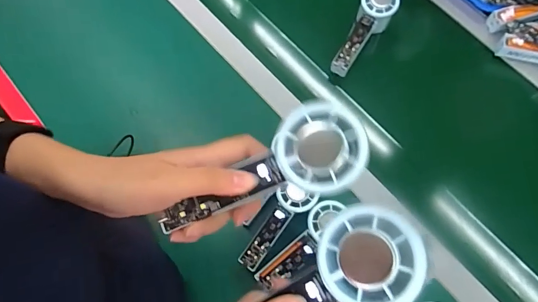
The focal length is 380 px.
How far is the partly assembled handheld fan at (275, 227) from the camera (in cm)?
51.1
